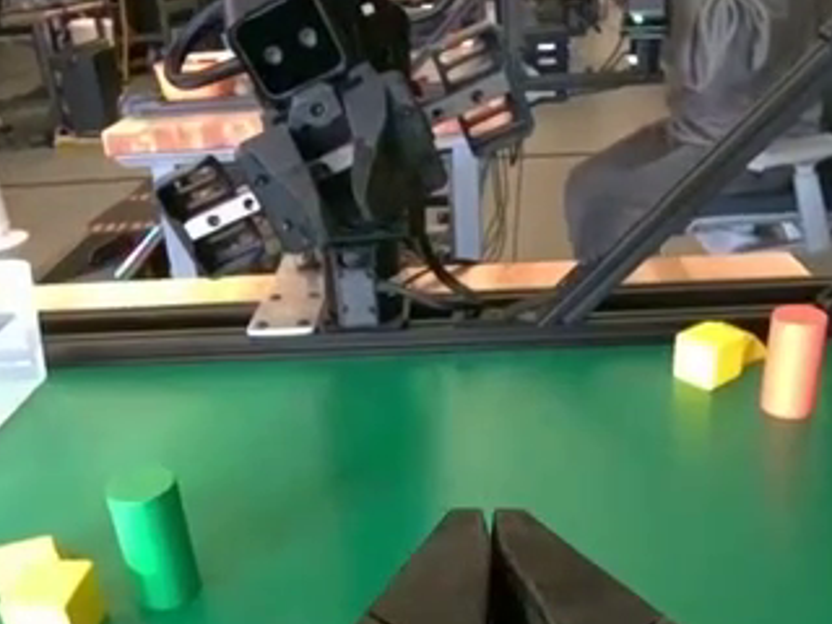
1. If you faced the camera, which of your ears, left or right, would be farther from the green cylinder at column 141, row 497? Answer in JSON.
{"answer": "left"}
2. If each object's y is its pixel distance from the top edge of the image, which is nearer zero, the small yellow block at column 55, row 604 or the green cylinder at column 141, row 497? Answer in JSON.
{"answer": "the green cylinder"}
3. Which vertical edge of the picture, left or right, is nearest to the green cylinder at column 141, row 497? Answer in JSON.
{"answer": "left"}
